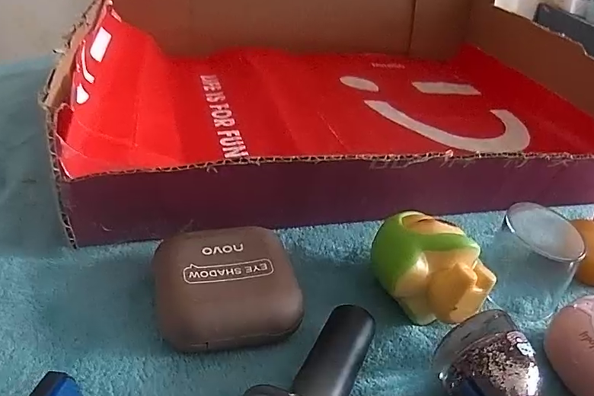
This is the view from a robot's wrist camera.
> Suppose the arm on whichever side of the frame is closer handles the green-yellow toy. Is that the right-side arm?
Yes
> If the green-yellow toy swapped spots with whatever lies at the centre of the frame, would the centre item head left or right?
Right
